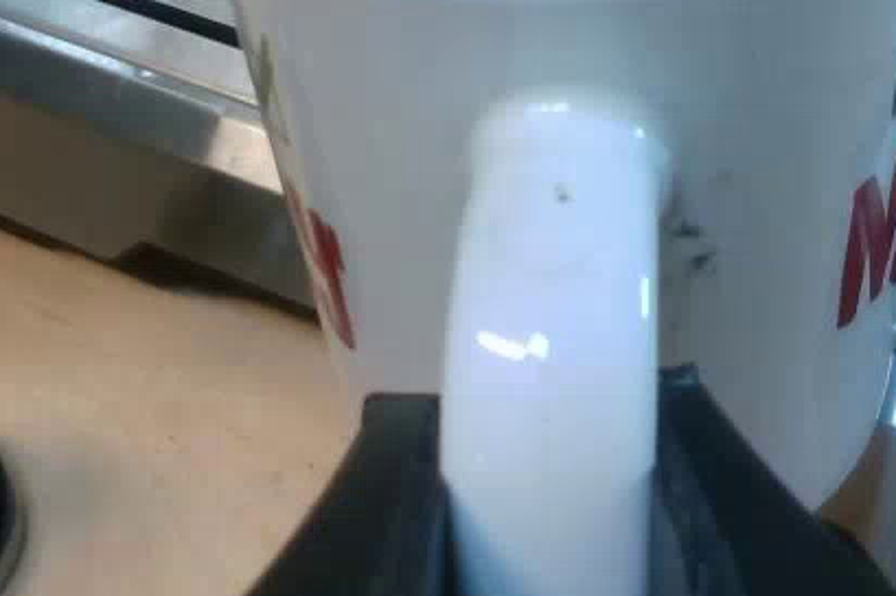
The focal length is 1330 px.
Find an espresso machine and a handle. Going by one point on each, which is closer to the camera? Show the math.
Espresso machine: pixel (47, 58), depth: about 27.0 cm
Handle: pixel (553, 314), depth: about 9.9 cm
Comparison: 9.9 < 27.0
Closer to the camera: handle
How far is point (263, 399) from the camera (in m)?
0.278
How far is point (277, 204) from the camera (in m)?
0.249
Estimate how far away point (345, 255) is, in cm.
15.2
